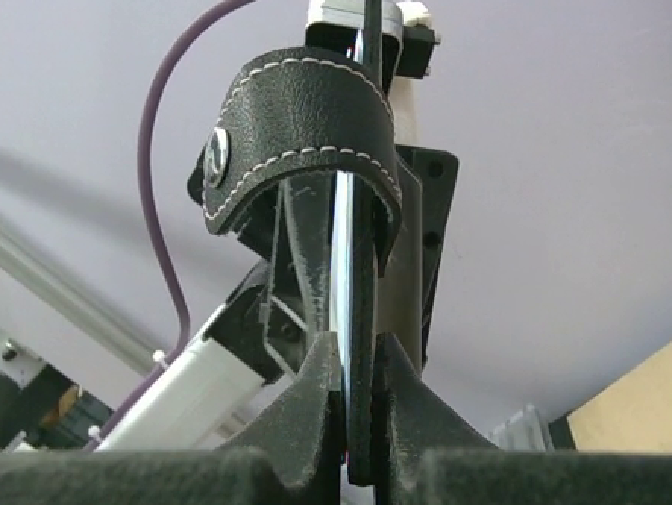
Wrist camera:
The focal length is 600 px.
Tell me the distance between point 88,65 and point 140,237. (Unit: centimeters)
19.9 cm.
What is the distance between the camera and point 88,65? (Unit: centimeters)
65.7 cm.
Tell me the distance from the camera to point 125,282. (Unit: centimeters)
76.2 cm.
I'm checking: point 23,138 further than 98 cm from the camera?
No.
Estimate the distance between the camera and point 140,237. (Unit: centimeters)
73.3 cm.
